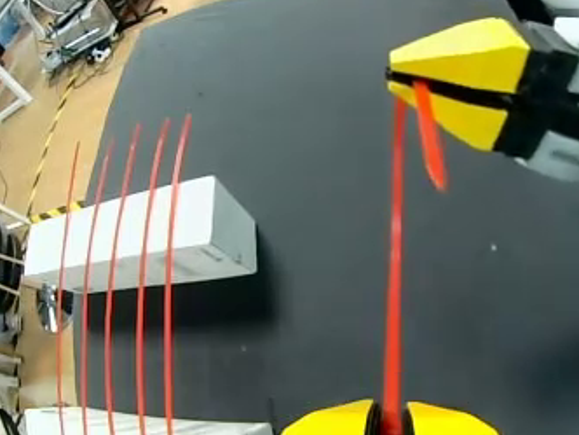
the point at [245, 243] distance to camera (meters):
0.377
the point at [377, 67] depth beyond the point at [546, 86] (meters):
0.357
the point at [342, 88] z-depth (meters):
0.460
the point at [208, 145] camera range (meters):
0.482
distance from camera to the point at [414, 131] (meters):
0.408
